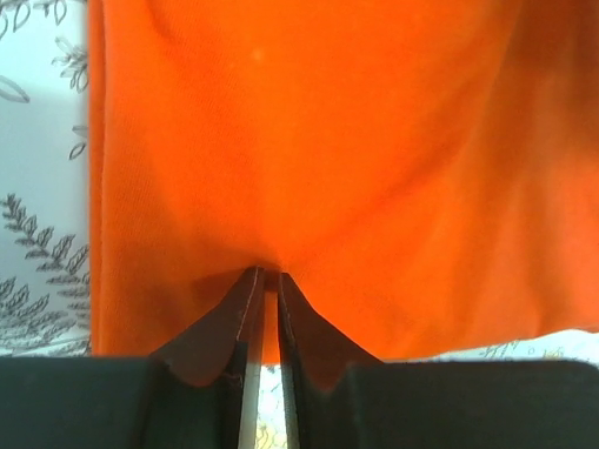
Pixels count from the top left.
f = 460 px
[INFO] depth offset pixel (408, 280) relative to pixel (133, 125): 6 cm
[INFO] camera range to pixel (379, 116): 14 cm
[INFO] which nearer pixel (206, 54) or pixel (567, 316): Pixel (206, 54)
[INFO] nearer to lens (pixel (537, 226) / pixel (265, 305)): Pixel (265, 305)
[INFO] Euclidean pixel (265, 305)–pixel (567, 316): 15 cm
[INFO] straight-line distance pixel (133, 125) to pixel (408, 280): 11 cm
